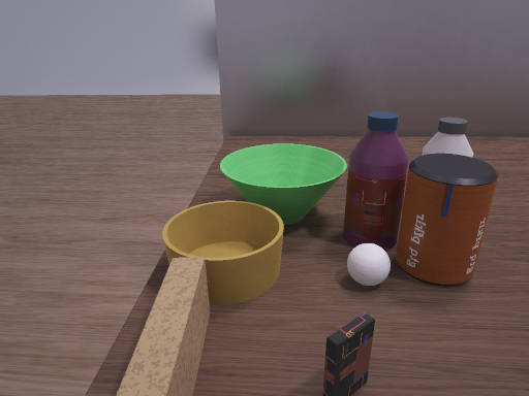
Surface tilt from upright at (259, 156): 33 degrees
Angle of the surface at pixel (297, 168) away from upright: 35 degrees
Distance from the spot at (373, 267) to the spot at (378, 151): 11.6 centimetres
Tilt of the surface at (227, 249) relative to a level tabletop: 0 degrees
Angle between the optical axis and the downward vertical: 65 degrees
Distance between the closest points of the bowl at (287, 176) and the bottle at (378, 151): 0.8 centimetres
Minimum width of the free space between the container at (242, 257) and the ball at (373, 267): 6.3 centimetres
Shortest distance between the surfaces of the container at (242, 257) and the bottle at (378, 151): 8.3 centimetres
